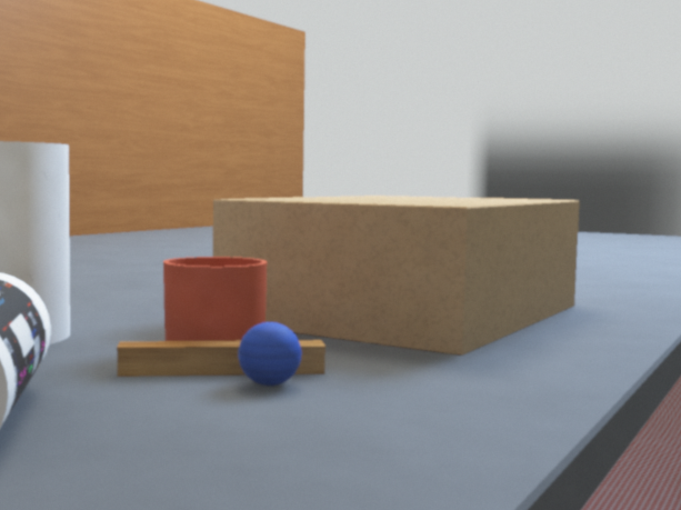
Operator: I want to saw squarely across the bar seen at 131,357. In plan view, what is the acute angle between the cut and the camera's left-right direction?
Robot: about 80°
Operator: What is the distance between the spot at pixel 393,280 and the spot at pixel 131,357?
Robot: about 17.4 cm
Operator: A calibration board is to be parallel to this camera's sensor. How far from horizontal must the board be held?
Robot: about 85°
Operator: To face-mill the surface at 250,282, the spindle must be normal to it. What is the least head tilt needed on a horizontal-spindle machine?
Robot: about 1°
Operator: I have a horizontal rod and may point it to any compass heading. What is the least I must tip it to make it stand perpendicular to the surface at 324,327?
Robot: about 0°
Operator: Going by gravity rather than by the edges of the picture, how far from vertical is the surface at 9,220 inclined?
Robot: about 0°
